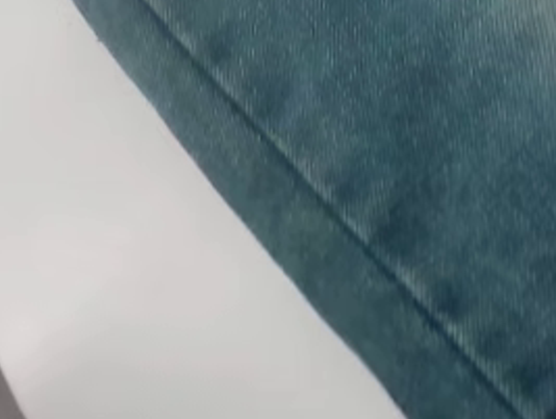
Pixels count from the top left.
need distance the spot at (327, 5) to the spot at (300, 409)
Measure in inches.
3.6
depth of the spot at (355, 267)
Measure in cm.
26.5
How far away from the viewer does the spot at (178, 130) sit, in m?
0.301
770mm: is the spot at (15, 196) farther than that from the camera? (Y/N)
N
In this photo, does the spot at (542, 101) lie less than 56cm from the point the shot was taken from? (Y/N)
Y
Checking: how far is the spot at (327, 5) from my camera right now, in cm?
28.4
